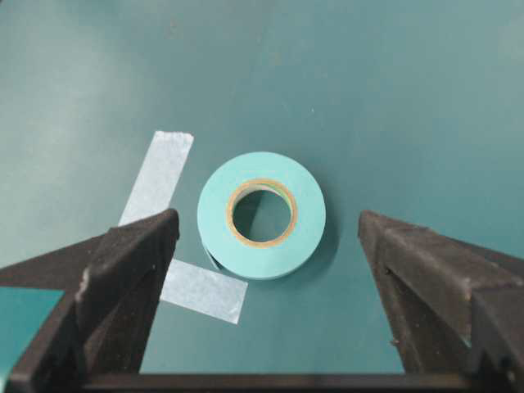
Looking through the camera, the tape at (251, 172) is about 227 mm away.
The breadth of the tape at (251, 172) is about 53 mm.
